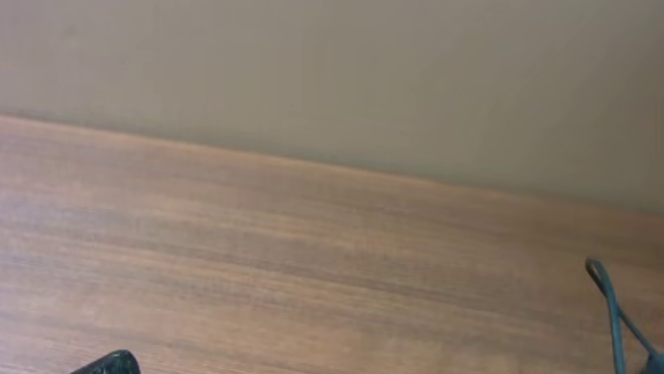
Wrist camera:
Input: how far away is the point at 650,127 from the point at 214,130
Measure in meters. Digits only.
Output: 0.524
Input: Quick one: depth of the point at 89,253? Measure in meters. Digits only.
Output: 0.455
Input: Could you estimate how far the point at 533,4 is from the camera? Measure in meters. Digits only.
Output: 0.535
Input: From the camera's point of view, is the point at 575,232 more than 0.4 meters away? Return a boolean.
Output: true
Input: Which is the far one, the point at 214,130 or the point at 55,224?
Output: point at 214,130
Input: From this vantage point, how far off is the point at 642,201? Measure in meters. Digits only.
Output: 0.600
